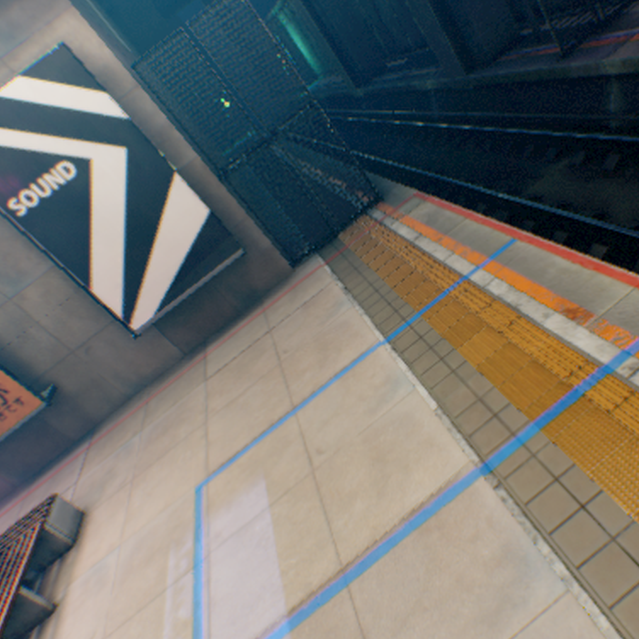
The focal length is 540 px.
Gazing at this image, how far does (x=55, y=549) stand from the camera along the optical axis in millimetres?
8797

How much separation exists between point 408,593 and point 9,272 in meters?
9.99

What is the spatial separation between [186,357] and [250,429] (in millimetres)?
4769

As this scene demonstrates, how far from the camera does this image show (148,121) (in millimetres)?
10758

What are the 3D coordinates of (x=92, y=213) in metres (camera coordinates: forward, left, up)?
(10.33, 3.88, 1.87)

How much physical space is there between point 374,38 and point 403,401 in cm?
2863

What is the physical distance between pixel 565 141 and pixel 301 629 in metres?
10.7

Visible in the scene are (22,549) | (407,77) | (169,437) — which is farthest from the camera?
(407,77)

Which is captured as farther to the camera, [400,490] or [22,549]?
[22,549]

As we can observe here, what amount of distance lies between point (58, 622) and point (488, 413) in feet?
20.2

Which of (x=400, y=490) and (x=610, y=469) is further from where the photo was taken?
(x=400, y=490)

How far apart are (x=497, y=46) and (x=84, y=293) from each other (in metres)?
13.0

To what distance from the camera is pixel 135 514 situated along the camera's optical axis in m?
8.38

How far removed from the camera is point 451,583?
4.09 m

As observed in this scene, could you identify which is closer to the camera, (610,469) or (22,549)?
(610,469)

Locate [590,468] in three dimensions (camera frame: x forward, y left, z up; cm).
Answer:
(401, -215, -118)

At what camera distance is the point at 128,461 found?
10.0m

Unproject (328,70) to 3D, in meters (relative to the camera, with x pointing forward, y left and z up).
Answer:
(43.68, -1.07, 19.83)

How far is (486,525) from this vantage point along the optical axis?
425cm

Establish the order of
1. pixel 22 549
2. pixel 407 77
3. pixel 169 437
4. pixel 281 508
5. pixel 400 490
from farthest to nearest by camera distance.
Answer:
pixel 407 77 > pixel 169 437 > pixel 22 549 > pixel 281 508 > pixel 400 490

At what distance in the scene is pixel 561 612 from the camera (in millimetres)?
3384

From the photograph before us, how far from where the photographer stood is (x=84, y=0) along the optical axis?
14.2 metres

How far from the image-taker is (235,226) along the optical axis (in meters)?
11.7
